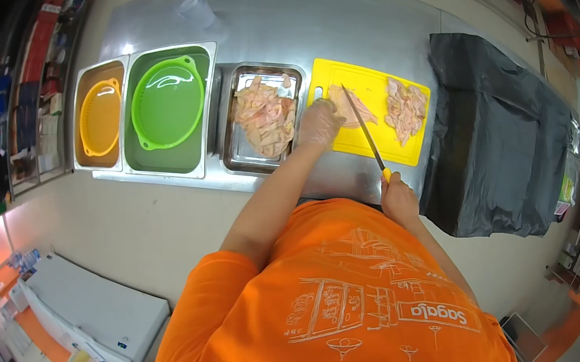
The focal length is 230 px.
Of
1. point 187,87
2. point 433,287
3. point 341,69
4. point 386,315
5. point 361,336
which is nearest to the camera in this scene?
point 361,336

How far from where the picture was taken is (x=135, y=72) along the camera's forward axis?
17.96 inches

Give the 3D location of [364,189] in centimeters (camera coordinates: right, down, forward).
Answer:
(22.3, 2.5, 67.3)

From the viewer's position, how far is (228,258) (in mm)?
324

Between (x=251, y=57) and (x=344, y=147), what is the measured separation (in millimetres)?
364

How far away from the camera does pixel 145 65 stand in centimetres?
48.4

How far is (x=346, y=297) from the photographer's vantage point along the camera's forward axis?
0.214 m

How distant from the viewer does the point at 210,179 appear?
0.648 meters

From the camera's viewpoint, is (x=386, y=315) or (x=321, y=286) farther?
(x=321, y=286)

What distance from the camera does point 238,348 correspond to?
16.7cm

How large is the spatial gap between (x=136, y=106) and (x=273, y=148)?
40.3cm

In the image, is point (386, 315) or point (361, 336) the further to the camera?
point (386, 315)

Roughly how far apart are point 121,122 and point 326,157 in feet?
1.907

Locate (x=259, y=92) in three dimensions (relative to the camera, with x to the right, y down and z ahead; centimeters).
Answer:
(-8.1, -22.9, 57.3)

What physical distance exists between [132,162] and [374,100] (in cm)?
69.3

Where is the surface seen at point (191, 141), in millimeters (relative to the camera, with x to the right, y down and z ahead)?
(-237, -98, 525)

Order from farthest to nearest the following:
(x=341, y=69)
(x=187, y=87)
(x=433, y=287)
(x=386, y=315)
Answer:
(x=341, y=69) → (x=187, y=87) → (x=433, y=287) → (x=386, y=315)

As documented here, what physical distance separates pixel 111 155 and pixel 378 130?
74.3 centimetres

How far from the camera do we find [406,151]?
607 millimetres

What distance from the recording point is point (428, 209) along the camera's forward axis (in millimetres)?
640

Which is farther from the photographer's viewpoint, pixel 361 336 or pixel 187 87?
pixel 187 87

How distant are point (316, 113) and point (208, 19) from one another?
1.419 ft

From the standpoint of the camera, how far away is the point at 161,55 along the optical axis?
455mm
